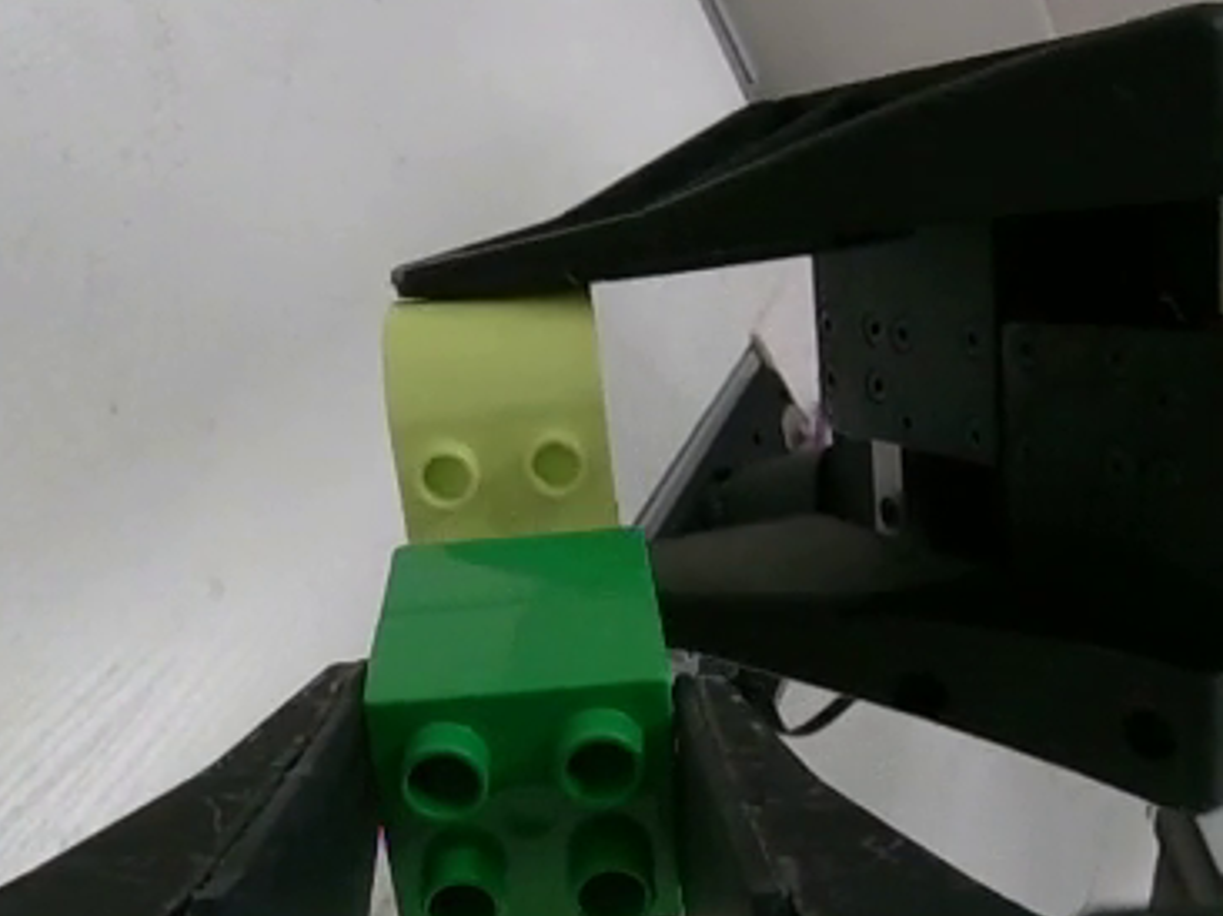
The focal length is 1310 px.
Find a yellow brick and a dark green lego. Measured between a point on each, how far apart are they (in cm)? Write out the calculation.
Yellow brick: at (492, 379), depth: about 18.8 cm
Dark green lego: at (516, 687), depth: about 13.1 cm
Gap across the image: about 3.9 cm
Depth gap = 18.8 - 13.1 = 5.7 cm
Distance = sqrt(gap across the image^2 + depth gap^2) = sqrt(3.9^2 + 5.7^2) = 6.9 cm
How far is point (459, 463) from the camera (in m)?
0.19
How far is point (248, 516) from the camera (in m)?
0.41
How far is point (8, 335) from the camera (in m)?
0.35
